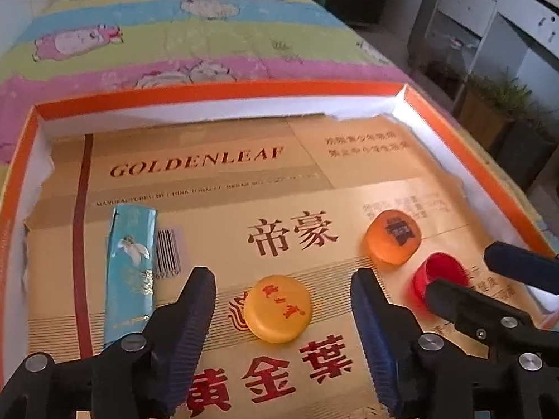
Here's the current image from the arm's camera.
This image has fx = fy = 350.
Prompt: What width must the gripper clear to close on the yellow cap at (x=276, y=309) in millimetres?
Response: 29 millimetres

Prompt: Distance of the long teal packet at (x=131, y=267) relative to the orange cap at (x=393, y=236) in millimetres?
Response: 130 millimetres

Prompt: Measure the yellow cap at (x=276, y=309) to the orange-rimmed tray at (x=8, y=227), straight line. In millimetres, please.
Response: 134 millimetres

